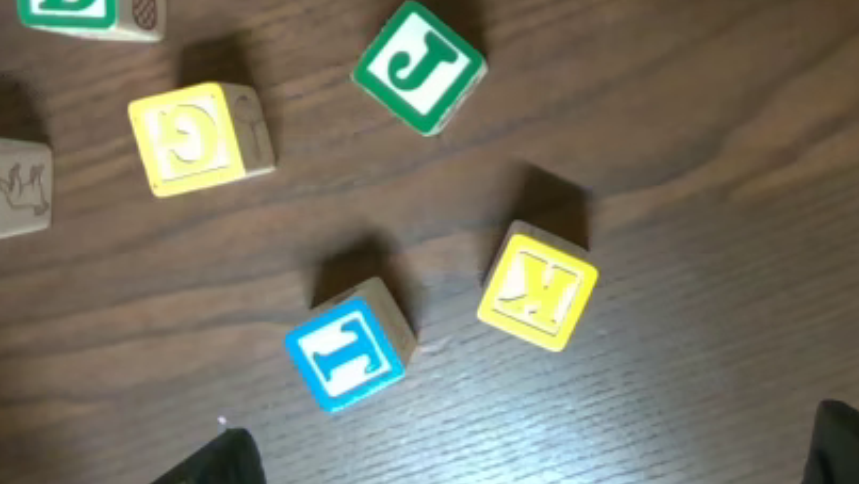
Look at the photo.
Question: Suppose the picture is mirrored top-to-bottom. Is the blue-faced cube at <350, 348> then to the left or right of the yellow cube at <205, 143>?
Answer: right

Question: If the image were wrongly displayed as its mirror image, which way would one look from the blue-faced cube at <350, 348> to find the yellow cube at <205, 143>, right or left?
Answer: right

